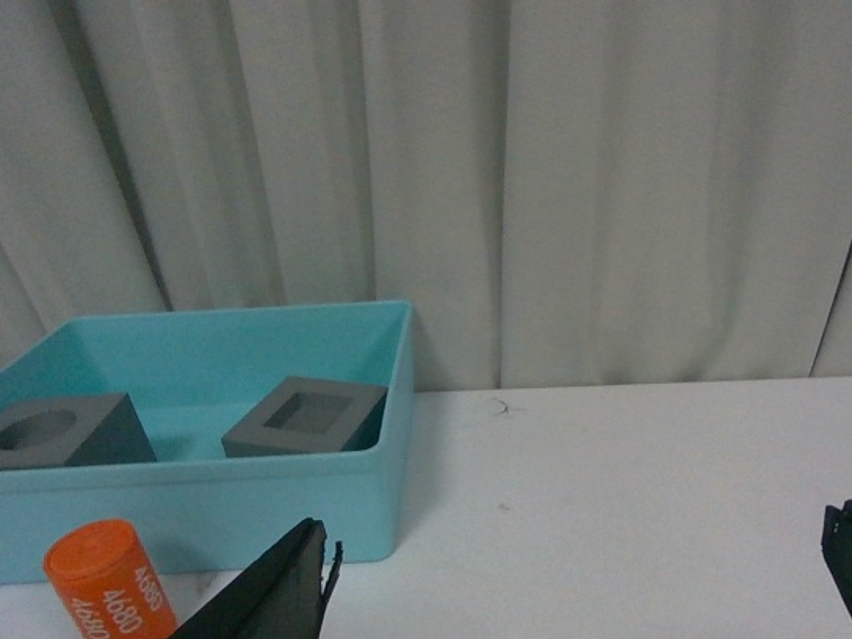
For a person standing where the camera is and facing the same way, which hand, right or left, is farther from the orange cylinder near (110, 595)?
right
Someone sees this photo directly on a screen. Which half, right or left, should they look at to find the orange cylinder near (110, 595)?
left
